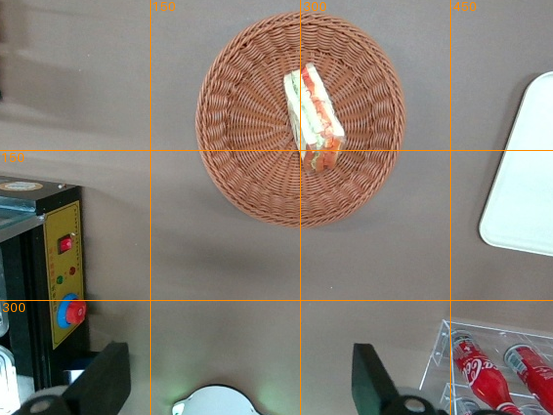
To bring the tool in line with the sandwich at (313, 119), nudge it right.
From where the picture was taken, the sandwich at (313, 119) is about 472 millimetres away.
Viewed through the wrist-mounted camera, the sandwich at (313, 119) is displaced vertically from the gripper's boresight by 134 millimetres up.
